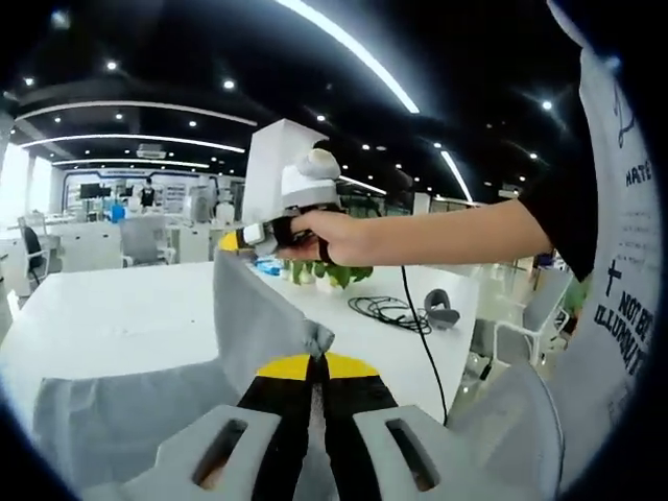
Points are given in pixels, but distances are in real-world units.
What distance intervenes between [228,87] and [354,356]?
3712 mm

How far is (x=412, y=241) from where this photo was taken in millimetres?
202

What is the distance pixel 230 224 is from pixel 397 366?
3123mm

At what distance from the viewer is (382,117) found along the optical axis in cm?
319.3

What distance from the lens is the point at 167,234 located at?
2221 mm

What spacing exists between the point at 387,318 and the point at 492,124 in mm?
3839

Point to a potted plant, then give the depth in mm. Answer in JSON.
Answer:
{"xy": [330, 272], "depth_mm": 786}

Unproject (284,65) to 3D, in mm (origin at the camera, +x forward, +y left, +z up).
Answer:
(2090, 548, 2490)

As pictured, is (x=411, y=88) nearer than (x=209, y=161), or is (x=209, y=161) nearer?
(x=411, y=88)

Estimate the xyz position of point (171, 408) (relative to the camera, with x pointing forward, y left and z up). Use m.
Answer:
(0.219, 0.243, -0.244)

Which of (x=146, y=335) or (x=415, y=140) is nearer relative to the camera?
(x=146, y=335)

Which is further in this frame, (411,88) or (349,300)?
(411,88)

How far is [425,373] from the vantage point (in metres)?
0.416

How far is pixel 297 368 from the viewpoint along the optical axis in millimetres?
92

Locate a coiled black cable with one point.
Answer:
[391, 311]

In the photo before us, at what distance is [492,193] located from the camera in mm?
4627

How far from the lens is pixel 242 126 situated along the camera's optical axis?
388.6cm

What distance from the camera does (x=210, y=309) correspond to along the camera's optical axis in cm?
58.8

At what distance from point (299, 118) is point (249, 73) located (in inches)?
56.84
